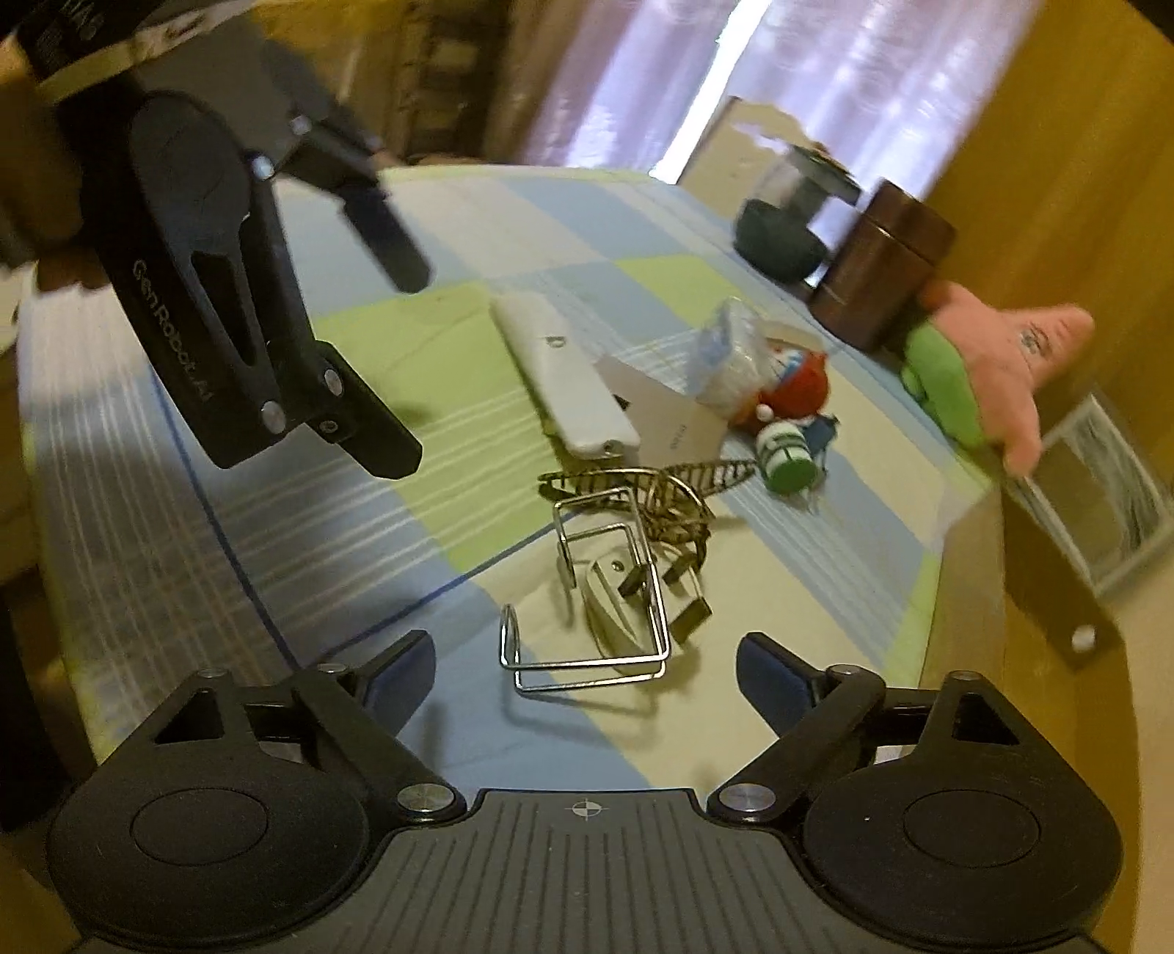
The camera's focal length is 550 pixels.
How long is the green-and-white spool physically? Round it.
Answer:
4cm
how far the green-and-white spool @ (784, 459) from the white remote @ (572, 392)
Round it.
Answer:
12cm
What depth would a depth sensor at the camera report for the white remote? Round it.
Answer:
27cm
